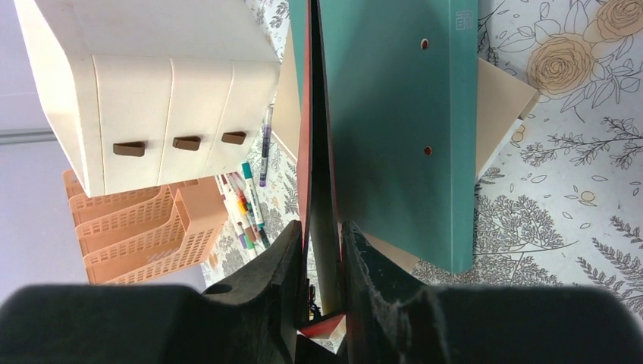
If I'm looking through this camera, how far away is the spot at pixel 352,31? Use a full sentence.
The z-distance from the camera to the spot at pixel 352,31 is 0.336 meters.

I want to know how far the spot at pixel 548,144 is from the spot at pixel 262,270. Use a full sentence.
The estimated distance from the spot at pixel 262,270 to the spot at pixel 548,144 is 0.241 meters.

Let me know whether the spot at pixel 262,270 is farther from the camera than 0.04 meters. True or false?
true

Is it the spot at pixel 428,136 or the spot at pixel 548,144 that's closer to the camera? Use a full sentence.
Of the two, the spot at pixel 428,136 and the spot at pixel 548,144, the one nearest the camera is the spot at pixel 548,144.

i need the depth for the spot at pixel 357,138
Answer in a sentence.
The camera's distance to the spot at pixel 357,138 comes out to 0.364 meters.

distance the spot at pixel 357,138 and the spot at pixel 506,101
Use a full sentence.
The spot at pixel 357,138 and the spot at pixel 506,101 are 0.159 meters apart.

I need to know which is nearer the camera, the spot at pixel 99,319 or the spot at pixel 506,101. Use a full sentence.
Comparing the spot at pixel 99,319 with the spot at pixel 506,101, the nearer to the camera is the spot at pixel 99,319.

